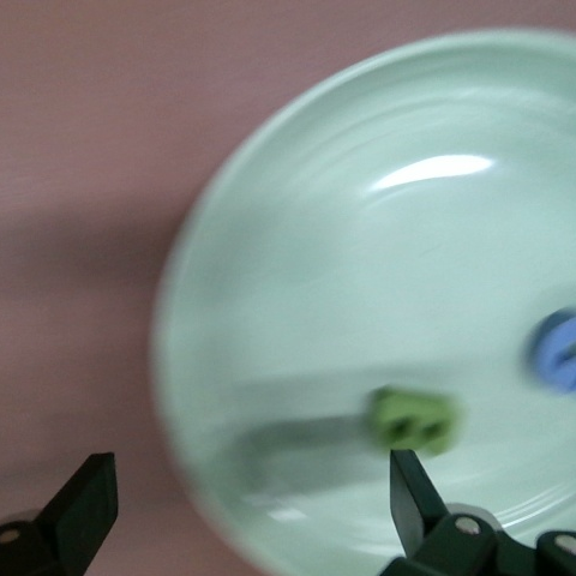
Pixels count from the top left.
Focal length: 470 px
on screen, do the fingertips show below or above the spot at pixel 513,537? Above.
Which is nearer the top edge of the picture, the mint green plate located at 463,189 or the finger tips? The mint green plate located at 463,189.
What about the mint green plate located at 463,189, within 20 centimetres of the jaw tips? Yes.
